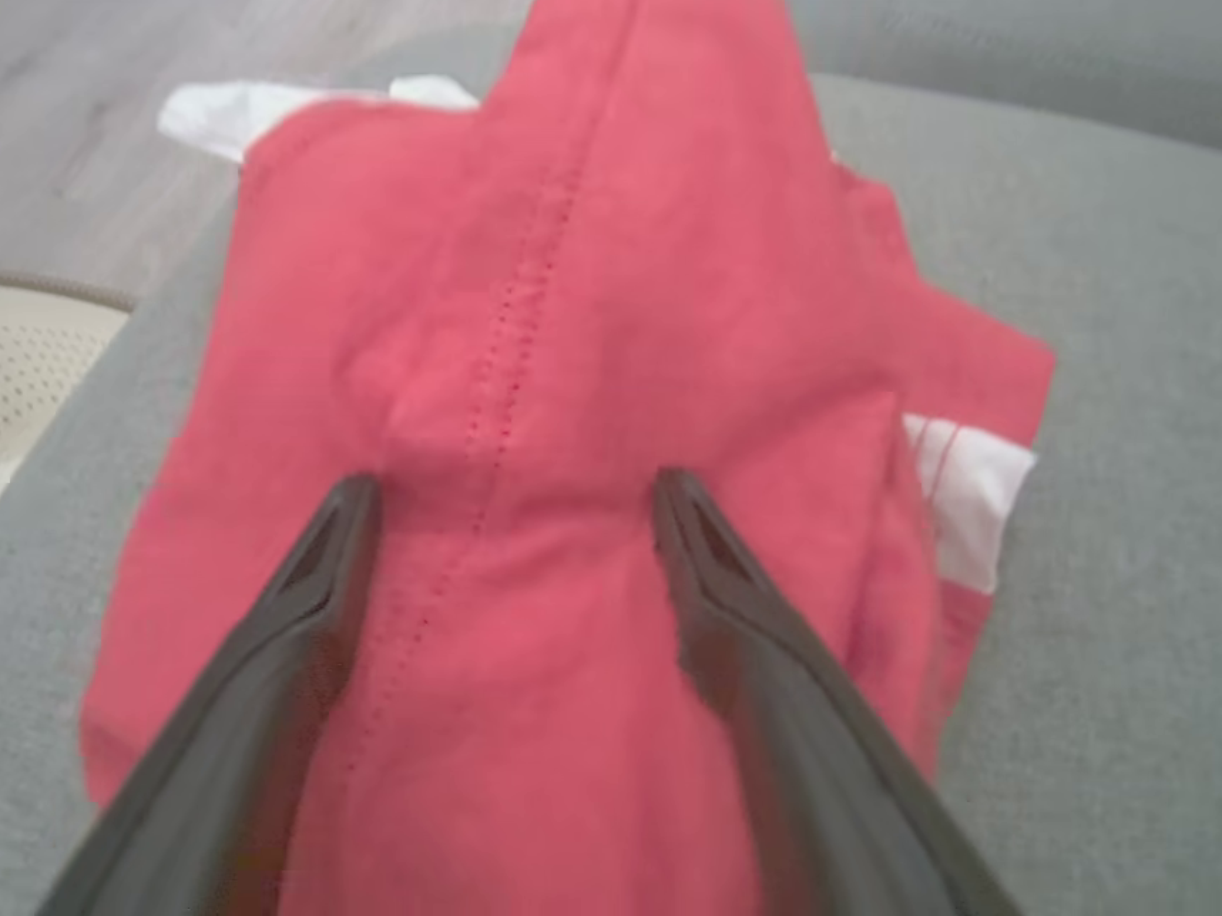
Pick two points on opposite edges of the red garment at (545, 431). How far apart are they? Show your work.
Actual size ≈ 13.0 cm
Opposite edges: (214, 326), (930, 553)
Size in pixels = √((930 − 214)² + (553 − 326)²) = 751 px
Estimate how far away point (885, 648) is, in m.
0.104
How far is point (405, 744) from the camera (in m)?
0.095
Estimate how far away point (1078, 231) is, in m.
0.216
